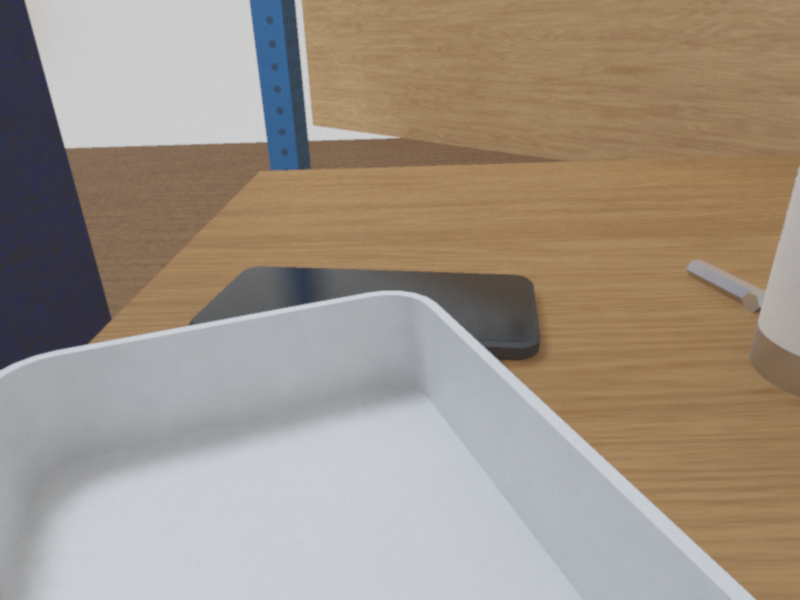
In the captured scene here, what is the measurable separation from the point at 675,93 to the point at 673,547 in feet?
11.197

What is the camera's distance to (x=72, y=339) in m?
0.565

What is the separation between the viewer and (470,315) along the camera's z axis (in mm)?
245

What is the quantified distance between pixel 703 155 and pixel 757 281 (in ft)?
10.320

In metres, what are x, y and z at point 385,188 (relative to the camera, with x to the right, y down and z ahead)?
(-0.012, -0.094, 0.483)

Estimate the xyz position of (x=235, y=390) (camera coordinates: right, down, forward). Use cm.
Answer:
(-5.4, 3.0, 18.6)

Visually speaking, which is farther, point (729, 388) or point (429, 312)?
point (729, 388)

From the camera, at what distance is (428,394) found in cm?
19.9

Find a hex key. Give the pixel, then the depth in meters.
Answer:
(727, 285), 0.270 meters

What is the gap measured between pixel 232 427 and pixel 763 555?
15.3 cm

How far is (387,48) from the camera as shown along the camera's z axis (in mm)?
4332

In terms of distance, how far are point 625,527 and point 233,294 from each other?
0.687ft

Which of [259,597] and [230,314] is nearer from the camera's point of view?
[259,597]

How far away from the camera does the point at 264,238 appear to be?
0.373 m

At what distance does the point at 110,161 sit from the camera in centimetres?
398.9

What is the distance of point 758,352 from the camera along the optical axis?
0.700 feet

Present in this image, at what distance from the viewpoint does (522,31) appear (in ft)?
11.495

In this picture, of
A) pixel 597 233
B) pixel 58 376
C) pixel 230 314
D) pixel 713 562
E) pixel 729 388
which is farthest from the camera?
pixel 597 233
